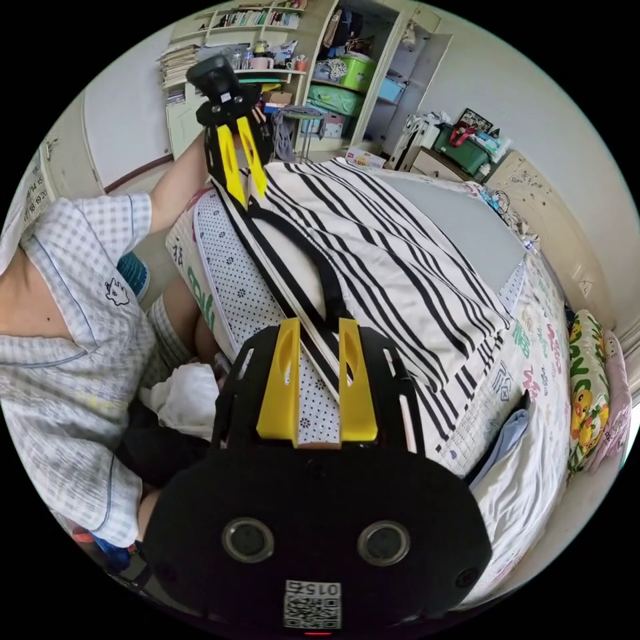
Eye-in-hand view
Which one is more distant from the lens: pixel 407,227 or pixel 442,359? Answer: pixel 407,227
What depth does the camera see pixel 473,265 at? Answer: 39.6 centimetres
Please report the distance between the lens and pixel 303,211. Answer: 31.5 centimetres
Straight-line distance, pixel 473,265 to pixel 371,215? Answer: 32.1 centimetres
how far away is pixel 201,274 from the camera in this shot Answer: 29.6 centimetres
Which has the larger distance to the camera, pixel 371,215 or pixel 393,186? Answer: pixel 393,186
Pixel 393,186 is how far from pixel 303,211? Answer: 39.2 centimetres
